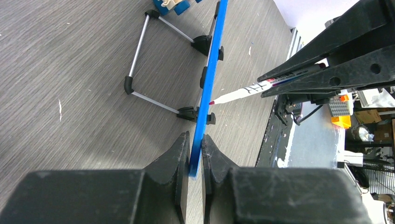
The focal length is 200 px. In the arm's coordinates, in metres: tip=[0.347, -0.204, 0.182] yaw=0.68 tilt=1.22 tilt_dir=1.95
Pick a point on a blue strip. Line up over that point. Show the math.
Blue strip: pixel (212, 55)
Spot straight below the gripper: (119, 149)
Gap right in the picture ≈ 0.002 m
Gap up in the picture ≈ 0.060 m
Picture right, in the arm's axes = (cos(yaw), sin(yaw)) = (cos(0.68), sin(0.68)) = (0.778, 0.629)
Picture up, in the arm's axes = (-sin(yaw), cos(yaw)) = (-0.629, 0.778)
Move = gap right × picture right + gap up × picture up = 0.002 × (0.778, 0.629) + 0.060 × (-0.629, 0.778) = (-0.036, 0.048) m
Target = tip + move = (0.347, -0.204) + (-0.036, 0.048) = (0.311, -0.156) m
Distance to move = √((-0.036)² + 0.048²) = 0.060 m
Lined up already (within 0.02 m)? 0.060 ≥ 0.02, so no
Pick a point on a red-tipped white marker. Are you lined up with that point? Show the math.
Red-tipped white marker: pixel (241, 93)
Spot straight below the gripper: (119, 149)
Gap right in the picture ≈ 0.072 m
Gap up in the picture ≈ 0.055 m
Picture right, in the arm's axes = (cos(yaw), sin(yaw)) = (cos(0.68), sin(0.68)) = (0.778, 0.629)
Picture up, in the arm's axes = (-sin(yaw), cos(yaw)) = (-0.629, 0.778)
Move = gap right × picture right + gap up × picture up = 0.072 × (0.778, 0.629) + 0.055 × (-0.629, 0.778) = (0.021, 0.088) m
Target = tip + move = (0.347, -0.204) + (0.021, 0.088) = (0.368, -0.116) m
Distance to move = √(0.021² + 0.088²) = 0.090 m
Lined up (within 0.02 m)? 0.090 ≥ 0.02, so no
